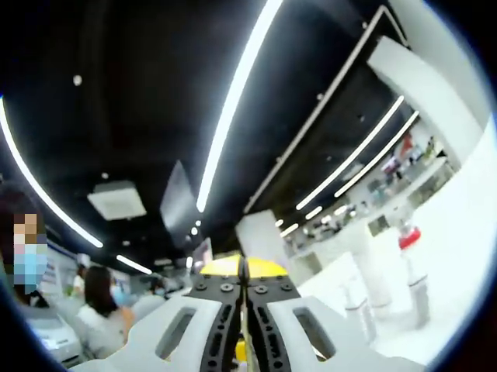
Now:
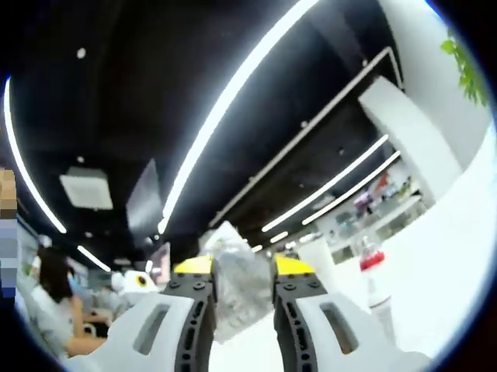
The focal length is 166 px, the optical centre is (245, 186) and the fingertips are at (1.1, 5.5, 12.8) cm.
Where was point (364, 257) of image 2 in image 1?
[402, 235]
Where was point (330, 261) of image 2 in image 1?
[365, 235]
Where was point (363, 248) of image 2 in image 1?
[402, 227]
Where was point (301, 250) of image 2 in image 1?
[337, 225]
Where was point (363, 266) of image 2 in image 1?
[402, 245]
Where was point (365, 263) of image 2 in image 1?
[403, 241]
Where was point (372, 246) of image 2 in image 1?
[409, 224]
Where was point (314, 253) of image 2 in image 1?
[347, 231]
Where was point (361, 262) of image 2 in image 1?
[400, 240]
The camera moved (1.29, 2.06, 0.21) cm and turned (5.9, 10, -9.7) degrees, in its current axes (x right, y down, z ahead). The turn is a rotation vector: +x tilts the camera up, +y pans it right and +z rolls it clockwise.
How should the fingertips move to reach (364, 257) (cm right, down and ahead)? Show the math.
Same point in image 1: (402, 235)
Lens distortion: too large to triangulate
Estimated depth ≈ 15.1 cm
Right of the camera ≈ 14.7 cm
Down from the camera ≈ 8.9 cm
Offset = (right, down, depth) − fingertips = (14.7, 8.9, 15.1) − (1.1, 5.5, 12.8) = (13.6, 3.4, 2.3) cm
Would the fingertips close on that exact spot? no
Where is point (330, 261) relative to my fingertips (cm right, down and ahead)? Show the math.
Same point in image 1: (365, 235)
Lens distortion: too large to triangulate
Estimated depth ≈ 19.6 cm
Right of the camera ≈ 12.1 cm
Down from the camera ≈ 10.8 cm
Offset = (right, down, depth) − fingertips = (12.1, 10.8, 19.6) − (1.1, 5.5, 12.8) = (11.0, 5.3, 6.8) cm
Would the fingertips close on that exact spot? no
